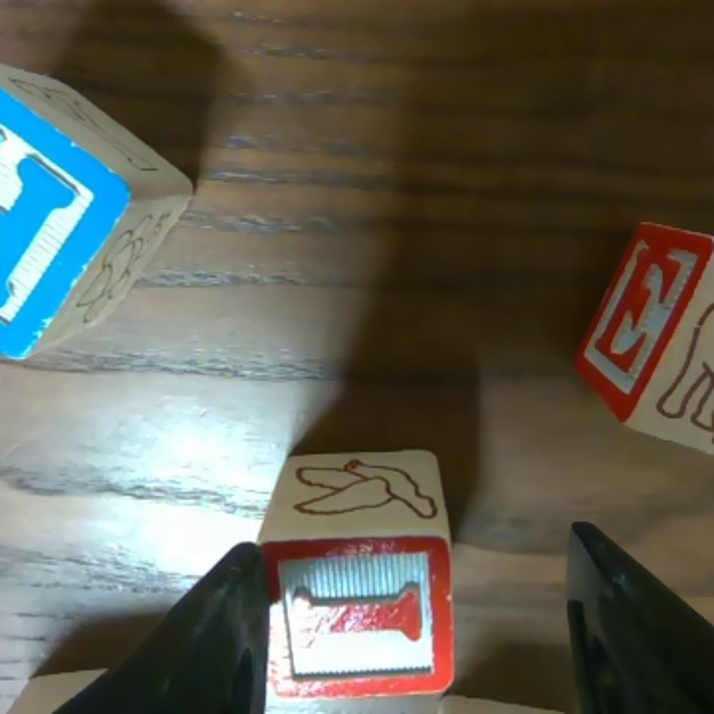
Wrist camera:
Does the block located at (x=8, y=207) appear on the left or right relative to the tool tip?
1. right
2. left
2.
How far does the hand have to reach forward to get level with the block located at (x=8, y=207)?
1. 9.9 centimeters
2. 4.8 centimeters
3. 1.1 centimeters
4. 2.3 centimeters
3.
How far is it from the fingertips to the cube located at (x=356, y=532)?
1.0 centimeters
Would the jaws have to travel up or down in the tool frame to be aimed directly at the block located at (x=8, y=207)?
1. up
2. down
1.
